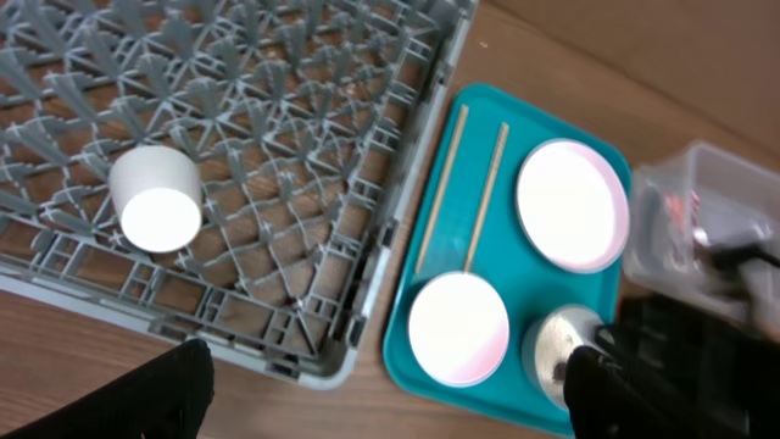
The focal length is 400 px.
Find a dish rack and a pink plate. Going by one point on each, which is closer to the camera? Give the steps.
Dish rack: at (252, 110), depth ≈ 40.9 cm
Pink plate: at (458, 321), depth ≈ 46.1 cm
Comparison: 40.9 < 46.1
Closer: dish rack
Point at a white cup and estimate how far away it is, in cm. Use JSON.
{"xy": [155, 176], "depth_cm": 31.6}
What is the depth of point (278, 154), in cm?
45.3
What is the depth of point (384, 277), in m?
0.471
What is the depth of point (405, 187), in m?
0.385
